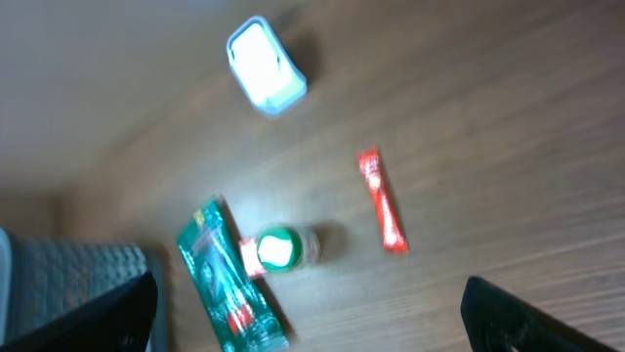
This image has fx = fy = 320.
[request] To open up space between the gripper and the red sachet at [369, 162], which way should the gripper move sideways?
[reply] left
[request] Say the robot moves its gripper 32 inches forward in the direction it's pointing. Would the fingertips end up past where they'd be level with the red sachet?
[reply] yep
[request] Should a helper move the green-lidded jar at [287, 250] left or right, as seen here, to put it in line with the gripper?
[reply] right
[request] Assess: does a 20 inches forward motion of the gripper leave the fingertips short of the green-lidded jar?
[reply] nope
[request] Judging by the image, which way, down or up, should the green-lidded jar go to reach the red sachet?
[reply] up
